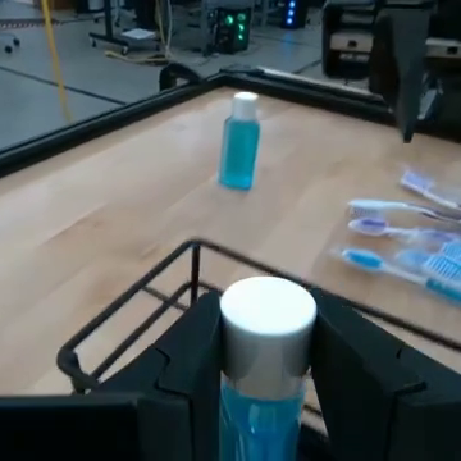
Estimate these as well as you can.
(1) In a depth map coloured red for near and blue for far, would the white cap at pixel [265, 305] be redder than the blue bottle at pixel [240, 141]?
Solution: yes
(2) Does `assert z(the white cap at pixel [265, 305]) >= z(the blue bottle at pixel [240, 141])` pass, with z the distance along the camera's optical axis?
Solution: no
